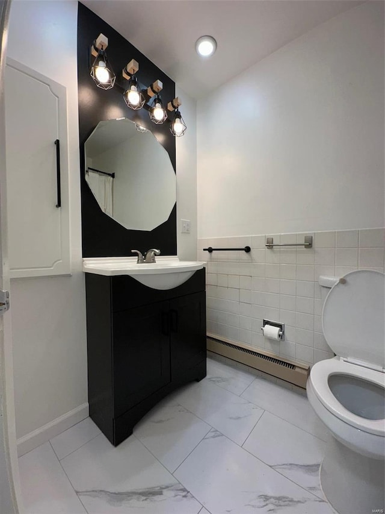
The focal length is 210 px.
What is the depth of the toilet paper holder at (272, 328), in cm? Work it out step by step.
Endpoints: (261, 330), (284, 330)
Physical size ≈ 16.6 cm
Apparent size = 284 - 261 = 23 px
Depth = focal length × physical size / apparent size = 210 × 16.6 / 23 = 151.6 cm
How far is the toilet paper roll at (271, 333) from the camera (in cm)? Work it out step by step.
Endpoints: (262, 329), (281, 334)
Physical size ≈ 14.2 cm
Apparent size = √((281 - 262)² + (334 - 329)²) = 20 px
Depth = focal length × physical size / apparent size = 210 × 14.2 / 20 = 149.1 cm
